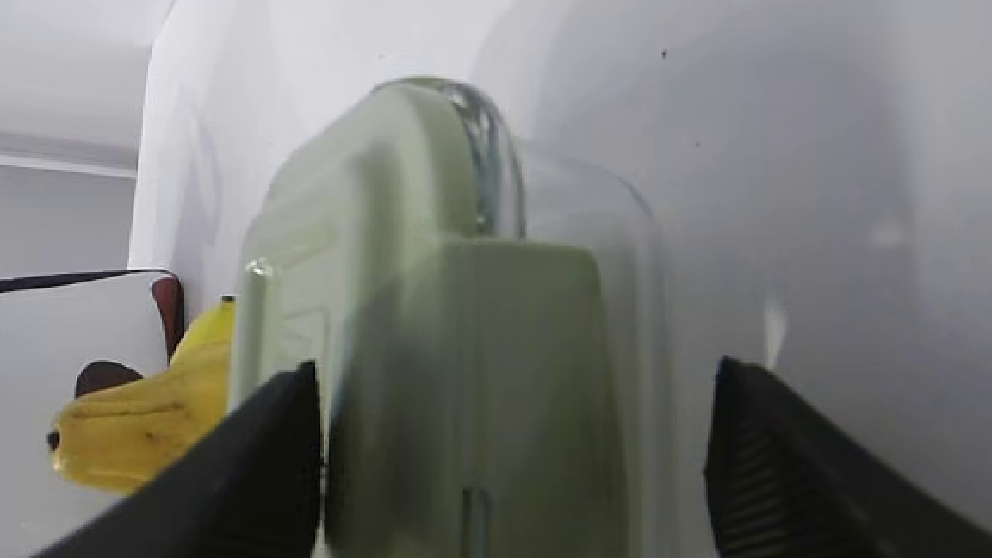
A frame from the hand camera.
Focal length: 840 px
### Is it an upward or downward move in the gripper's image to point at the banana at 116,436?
down

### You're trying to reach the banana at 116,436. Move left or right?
left

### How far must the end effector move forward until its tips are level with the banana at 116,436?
about 11.5 centimetres

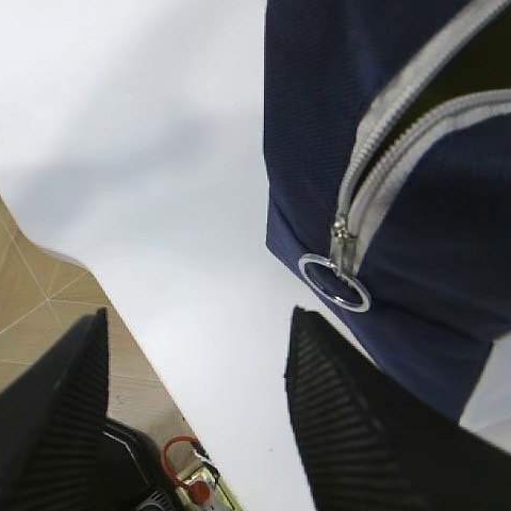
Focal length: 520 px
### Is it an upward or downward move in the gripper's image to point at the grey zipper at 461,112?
up

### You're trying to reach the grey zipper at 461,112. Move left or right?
right

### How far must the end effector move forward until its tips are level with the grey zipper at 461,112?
about 1.6 centimetres

